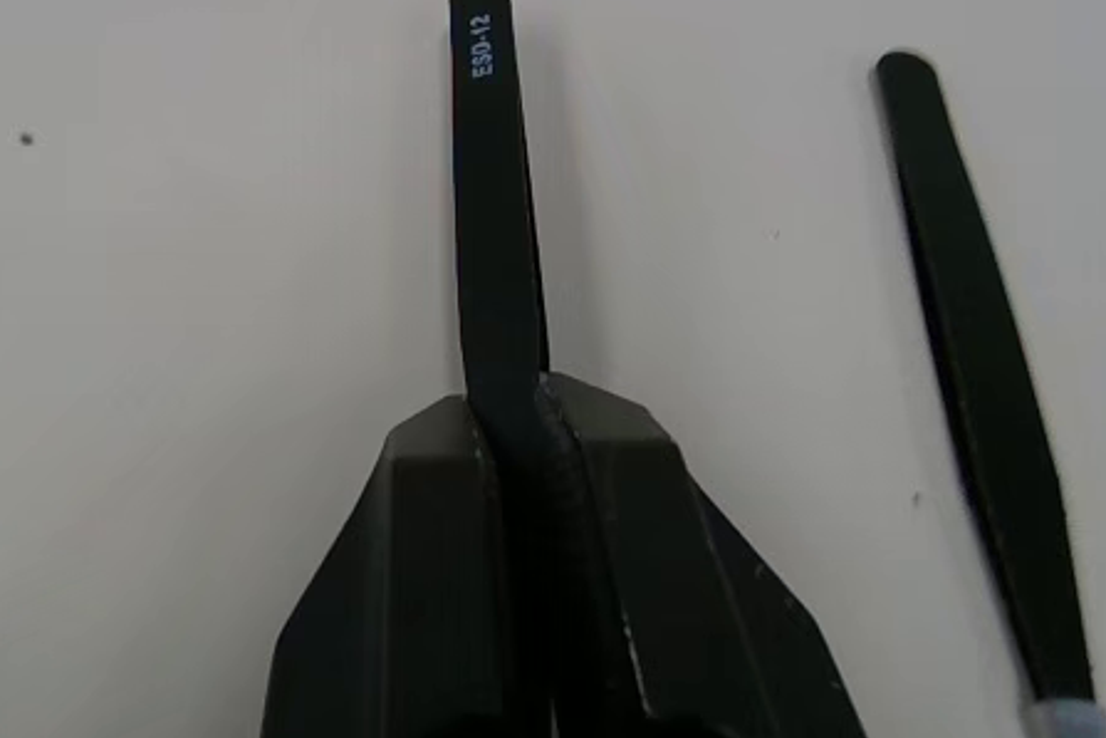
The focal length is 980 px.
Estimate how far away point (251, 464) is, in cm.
10.3
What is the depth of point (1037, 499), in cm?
10.1
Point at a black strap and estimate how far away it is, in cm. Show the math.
Pixel: (993, 407)
Opposite edges: (941, 388), (1025, 366)
Span in the image = sqrt((1025 - 941)**2 + (388 - 366)**2) = 87 px
Real span ~ 1.0 cm
Distance from the camera = focal length * real span / span in the image = 980 * 1.0 / 87 = 11.3 cm
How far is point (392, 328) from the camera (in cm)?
11.3
